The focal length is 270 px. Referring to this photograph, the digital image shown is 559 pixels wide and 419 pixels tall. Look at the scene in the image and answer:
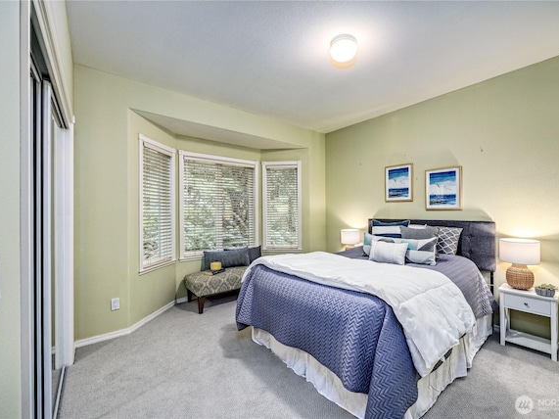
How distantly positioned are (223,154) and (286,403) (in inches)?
139

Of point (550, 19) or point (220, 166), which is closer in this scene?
point (550, 19)

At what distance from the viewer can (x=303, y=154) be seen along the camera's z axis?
467cm

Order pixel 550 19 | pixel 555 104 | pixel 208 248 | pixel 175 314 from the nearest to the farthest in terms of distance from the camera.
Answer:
pixel 550 19, pixel 555 104, pixel 175 314, pixel 208 248

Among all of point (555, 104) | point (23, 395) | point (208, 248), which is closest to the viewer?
point (23, 395)

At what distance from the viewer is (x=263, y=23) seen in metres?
2.07

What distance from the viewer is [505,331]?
2518mm

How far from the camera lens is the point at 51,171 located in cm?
188

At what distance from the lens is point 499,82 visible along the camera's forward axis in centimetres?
277

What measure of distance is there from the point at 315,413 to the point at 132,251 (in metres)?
2.40

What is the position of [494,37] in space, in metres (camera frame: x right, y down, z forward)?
(1.81, -1.44, 2.15)

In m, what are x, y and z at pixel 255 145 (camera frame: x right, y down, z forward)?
(-0.40, -1.07, 4.46)

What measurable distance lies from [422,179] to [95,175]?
150 inches

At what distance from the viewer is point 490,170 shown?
112 inches

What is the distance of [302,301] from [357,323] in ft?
1.64

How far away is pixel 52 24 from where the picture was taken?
144 centimetres

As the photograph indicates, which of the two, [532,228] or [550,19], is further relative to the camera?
[532,228]

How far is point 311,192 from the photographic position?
4.65 meters

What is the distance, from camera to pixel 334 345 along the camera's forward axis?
170 cm

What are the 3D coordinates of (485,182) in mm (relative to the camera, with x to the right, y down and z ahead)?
(2314, -304, 2892)

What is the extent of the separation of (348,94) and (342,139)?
4.42 ft

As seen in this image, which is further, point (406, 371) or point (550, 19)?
point (550, 19)

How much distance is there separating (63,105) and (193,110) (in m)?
1.57
